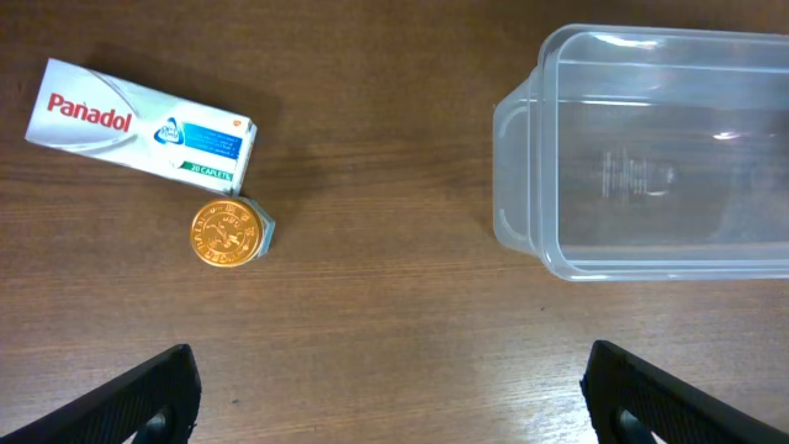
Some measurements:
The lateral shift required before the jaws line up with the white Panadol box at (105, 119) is seventeen centimetres left.
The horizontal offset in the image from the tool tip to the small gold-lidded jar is nine centimetres left.
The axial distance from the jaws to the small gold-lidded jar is thirteen centimetres.
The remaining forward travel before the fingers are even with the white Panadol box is seventeen centimetres.
